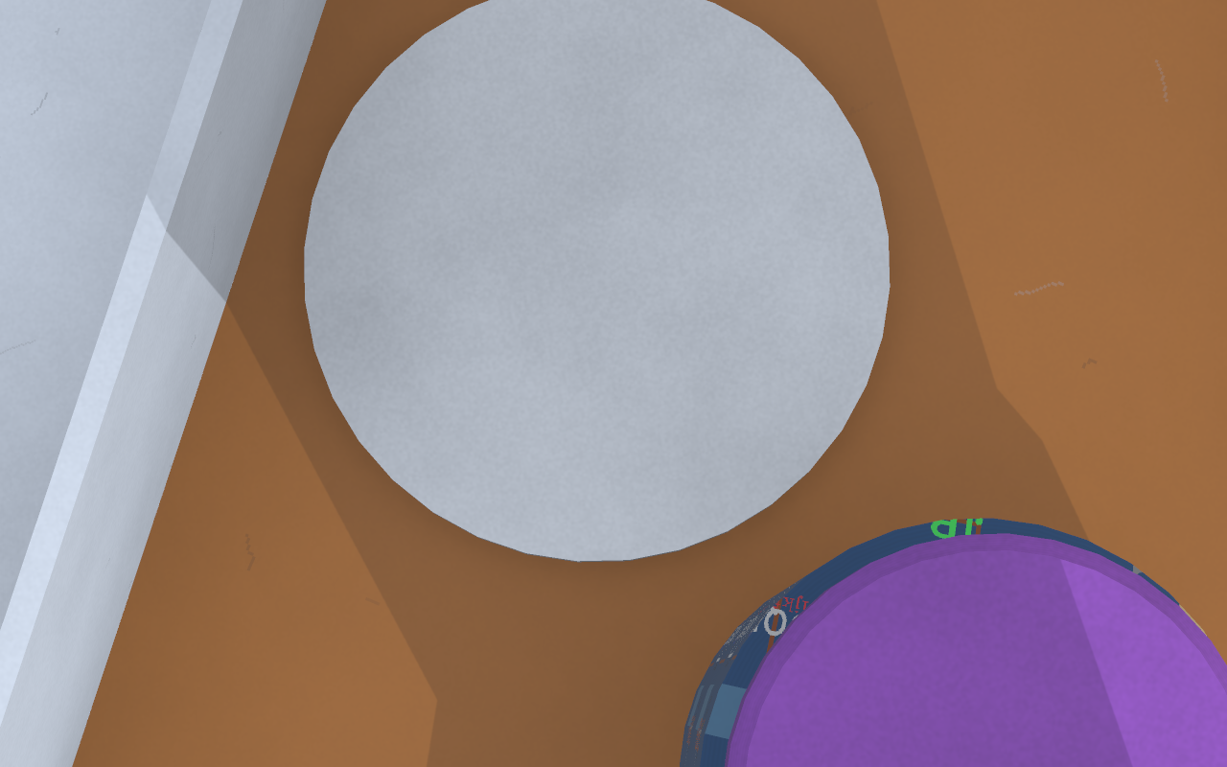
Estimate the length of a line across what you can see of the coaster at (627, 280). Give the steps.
Physical span ≈ 9.2 cm
Endpoints: (305, 280), (889, 280)
Apparent span = 889 − 305 = 584 px
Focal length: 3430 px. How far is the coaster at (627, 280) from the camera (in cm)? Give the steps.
Depth = focal length × physical span / apparent span = 3430 × 9.2 / 584 = 54.0 cm
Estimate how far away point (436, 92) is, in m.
0.541
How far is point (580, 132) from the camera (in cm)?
54.0
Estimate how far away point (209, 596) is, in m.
0.538
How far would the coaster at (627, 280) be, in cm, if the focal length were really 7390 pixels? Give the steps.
Depth = focal length × physical span / apparent span = 7390 × 9.2 / 584 = 116.4 cm
